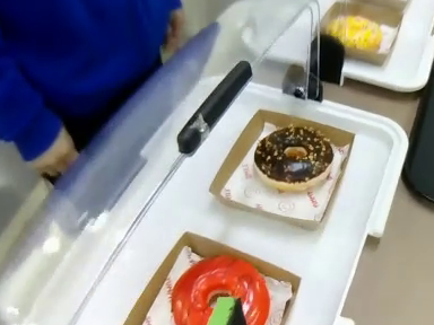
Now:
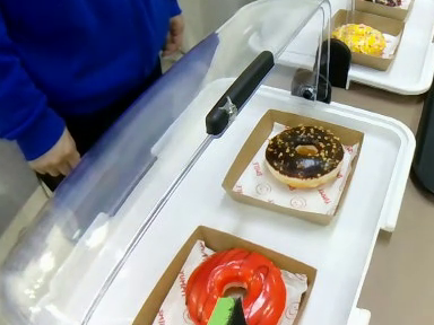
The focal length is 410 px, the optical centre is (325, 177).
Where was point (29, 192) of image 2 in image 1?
[33, 184]
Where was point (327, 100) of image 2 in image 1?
[318, 99]
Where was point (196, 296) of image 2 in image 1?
[181, 303]
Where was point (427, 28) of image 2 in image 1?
[427, 20]
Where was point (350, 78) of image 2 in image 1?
[344, 74]
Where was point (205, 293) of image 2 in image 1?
[189, 301]
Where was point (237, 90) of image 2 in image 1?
[211, 106]
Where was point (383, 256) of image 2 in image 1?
[371, 262]
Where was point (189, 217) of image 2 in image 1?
[176, 221]
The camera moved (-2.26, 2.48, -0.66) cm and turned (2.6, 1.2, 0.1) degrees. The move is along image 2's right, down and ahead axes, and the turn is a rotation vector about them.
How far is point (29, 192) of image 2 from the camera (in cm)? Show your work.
Match in image 1: (33, 184)
Lens distortion: too large to triangulate
Estimated depth ≈ 143.2 cm
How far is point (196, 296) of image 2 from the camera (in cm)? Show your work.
Match in image 1: (181, 303)
Lens distortion: too large to triangulate
Estimated depth ≈ 34.5 cm
